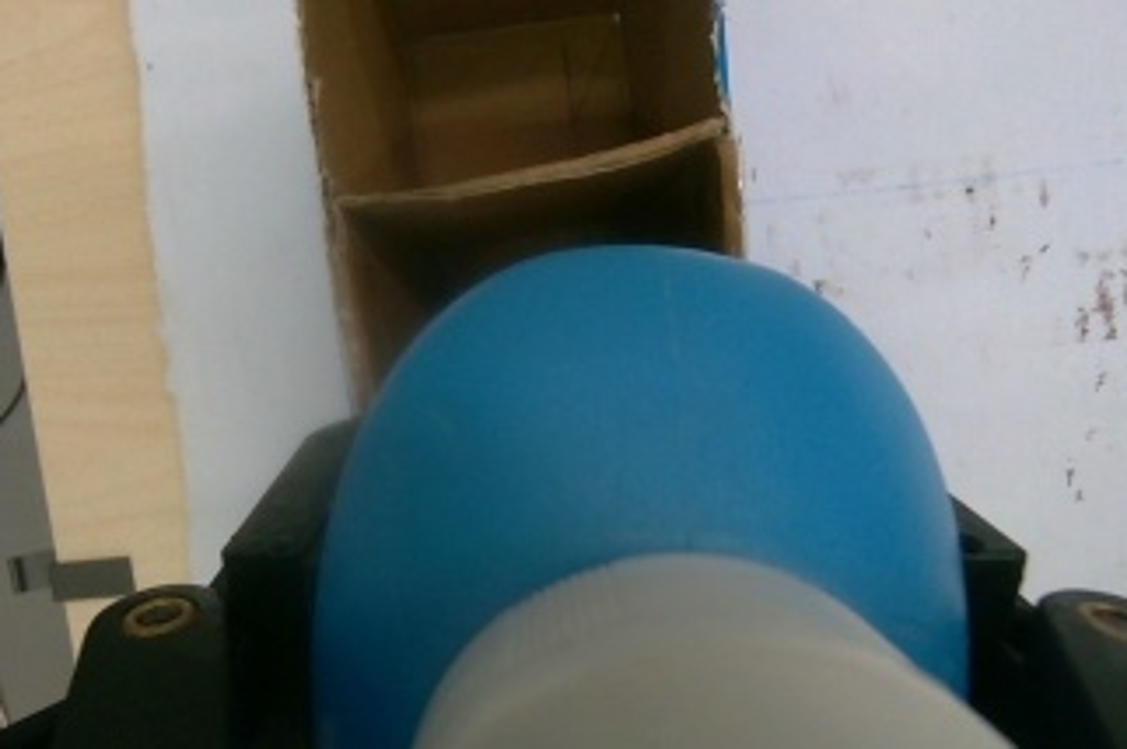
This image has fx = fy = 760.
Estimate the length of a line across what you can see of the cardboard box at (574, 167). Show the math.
True size ≈ 9.7 cm
Edges: (327, 202), (732, 146)
Size in pixels = √((732 - 327)² + (202 - 146)²) = 409 px
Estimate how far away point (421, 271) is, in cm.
28.9
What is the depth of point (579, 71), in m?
0.323
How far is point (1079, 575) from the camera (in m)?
0.341
